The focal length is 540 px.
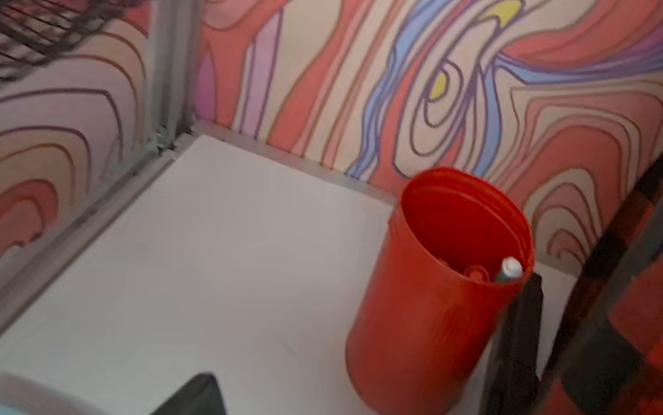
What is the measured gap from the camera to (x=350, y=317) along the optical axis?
0.50 m

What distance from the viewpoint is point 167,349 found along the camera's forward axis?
46.4 centimetres

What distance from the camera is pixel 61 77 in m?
0.48

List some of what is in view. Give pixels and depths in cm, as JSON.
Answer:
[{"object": "red cup", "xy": [435, 293], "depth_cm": 36.2}]

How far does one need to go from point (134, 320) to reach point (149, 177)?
0.506 feet

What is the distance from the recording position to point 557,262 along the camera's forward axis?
2.056ft

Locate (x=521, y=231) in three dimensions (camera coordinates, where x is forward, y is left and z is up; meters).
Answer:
(0.399, -0.145, -0.019)

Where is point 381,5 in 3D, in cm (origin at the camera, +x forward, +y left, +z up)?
(52.6, -5.0, 18.9)

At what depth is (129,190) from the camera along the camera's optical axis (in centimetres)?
57.8

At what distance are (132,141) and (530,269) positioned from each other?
1.417 ft

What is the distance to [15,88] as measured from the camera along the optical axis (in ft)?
1.47

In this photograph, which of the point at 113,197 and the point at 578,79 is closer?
the point at 578,79

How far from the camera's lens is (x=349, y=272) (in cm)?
53.5

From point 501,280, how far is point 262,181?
0.30m

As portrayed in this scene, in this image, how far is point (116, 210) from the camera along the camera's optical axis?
21.87 inches

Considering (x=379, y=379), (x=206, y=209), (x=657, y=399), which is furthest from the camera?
(x=206, y=209)

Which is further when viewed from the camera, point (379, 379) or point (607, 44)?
point (607, 44)

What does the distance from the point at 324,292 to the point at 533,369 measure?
0.629 ft
